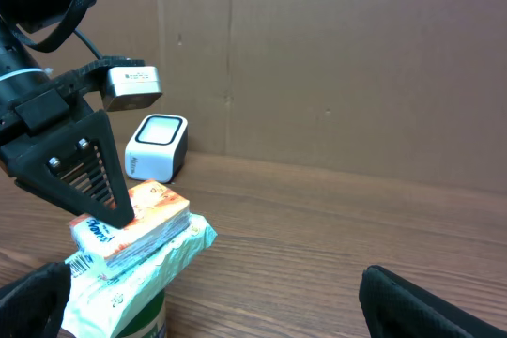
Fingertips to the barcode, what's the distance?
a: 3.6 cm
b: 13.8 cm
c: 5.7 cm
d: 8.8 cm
b
